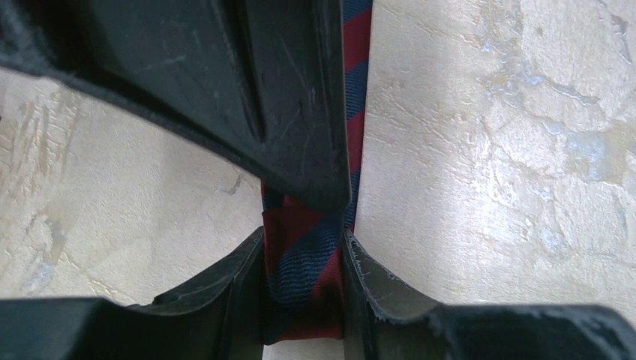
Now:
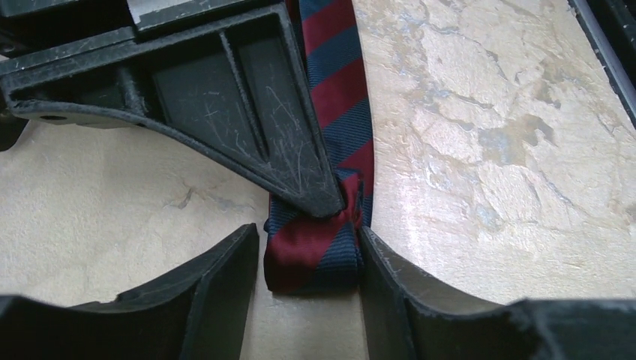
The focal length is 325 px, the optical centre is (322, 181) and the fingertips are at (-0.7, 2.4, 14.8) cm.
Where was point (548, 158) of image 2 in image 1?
out of view
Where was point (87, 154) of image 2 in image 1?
[149, 130]
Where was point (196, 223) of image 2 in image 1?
[244, 211]
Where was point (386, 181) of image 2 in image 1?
[441, 186]
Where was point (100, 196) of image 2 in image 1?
[161, 174]
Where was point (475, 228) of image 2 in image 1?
[533, 252]
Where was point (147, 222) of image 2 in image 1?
[201, 204]
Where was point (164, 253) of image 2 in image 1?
[216, 236]
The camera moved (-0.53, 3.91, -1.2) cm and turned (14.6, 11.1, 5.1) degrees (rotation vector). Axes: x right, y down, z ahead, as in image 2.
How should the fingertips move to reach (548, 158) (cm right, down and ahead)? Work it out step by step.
Match in image 1: out of view, so can't triangulate
Depth ≈ 18.0 cm
Right of the camera ≈ 12.7 cm
Down from the camera ≈ -1.3 cm
Offset = (right, down, depth) - fingertips = (12.7, -1.3, 18.0) - (-0.7, 2.4, 14.8) = (13.4, -3.7, 3.2) cm
Is that point where the fingertips would close? no
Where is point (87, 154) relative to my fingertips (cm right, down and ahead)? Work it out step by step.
Match in image 1: (149, 130)
Lens distortion: small
Corrected for the turn = (149, 130) rotated by (-14.6, -11.1, -5.1) degrees = (57, 233)
Shift in y = 233 - 154 = 79 px
Pixels from centre = 233 - 181 = 52 px
Depth = (focal length × move down - pixels from centre × move ahead) / shift = (325 × 3.91 - 52 × (-1.2)) / 79 = (1270.75 - (-62.4)) / 79 = 1333.15 / 79 = 16.9 cm
Right of the camera ≈ -12.4 cm
Down from the camera ≈ -1.4 cm
Offset = (right, down, depth) - fingertips = (-12.4, -1.4, 16.9) - (-0.7, 2.4, 14.8) = (-11.7, -3.8, 2.1) cm
Is that point where the fingertips would close? no
